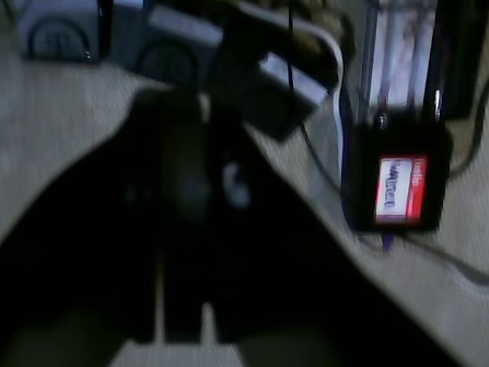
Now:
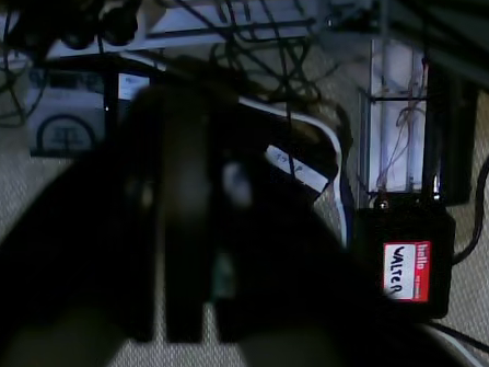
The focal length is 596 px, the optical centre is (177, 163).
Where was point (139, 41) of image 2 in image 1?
out of view
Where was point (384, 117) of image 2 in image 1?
[390, 28]
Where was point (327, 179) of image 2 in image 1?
[327, 91]
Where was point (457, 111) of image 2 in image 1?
[467, 22]
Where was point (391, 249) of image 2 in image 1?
[387, 165]
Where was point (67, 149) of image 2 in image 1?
[59, 55]
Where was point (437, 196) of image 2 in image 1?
[437, 111]
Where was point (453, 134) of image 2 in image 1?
[460, 46]
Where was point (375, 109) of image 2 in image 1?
[382, 18]
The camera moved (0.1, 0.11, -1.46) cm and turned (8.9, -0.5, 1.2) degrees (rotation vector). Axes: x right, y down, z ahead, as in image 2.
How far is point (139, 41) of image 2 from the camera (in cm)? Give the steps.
Match in image 1: out of view, so can't triangulate
Estimated depth ≈ 60.7 cm
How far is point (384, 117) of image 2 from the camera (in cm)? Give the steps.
Match in image 1: (390, 28)
Lens distortion: small
Without the rotation = (390, 28) rotated by (-8.9, 0.5, -1.2) degrees = (389, 118)
Disparity in x = 389 − 384 = 5 px, too small to triangulate
Estimated depth ≈ 61.1 cm
